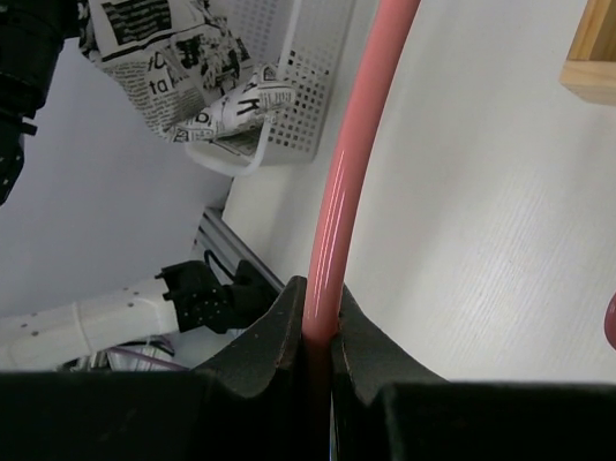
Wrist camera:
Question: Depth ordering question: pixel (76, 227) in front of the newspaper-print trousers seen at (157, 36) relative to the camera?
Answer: No

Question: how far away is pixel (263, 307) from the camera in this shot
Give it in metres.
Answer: ~0.637 m

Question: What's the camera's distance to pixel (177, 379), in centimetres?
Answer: ~3.5 cm

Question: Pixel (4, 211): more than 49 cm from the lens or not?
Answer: Yes

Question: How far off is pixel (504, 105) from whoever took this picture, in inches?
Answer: ~15.5 in

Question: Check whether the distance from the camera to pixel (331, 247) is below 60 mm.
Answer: No

